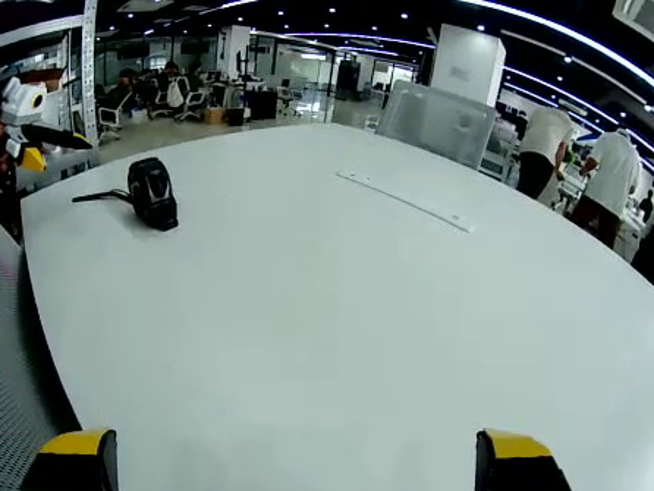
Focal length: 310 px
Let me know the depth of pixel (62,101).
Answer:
approx. 101.9 cm
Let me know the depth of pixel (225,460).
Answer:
approx. 15.9 cm
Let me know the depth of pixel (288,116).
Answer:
approx. 480.0 cm
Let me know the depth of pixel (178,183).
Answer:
approx. 51.8 cm
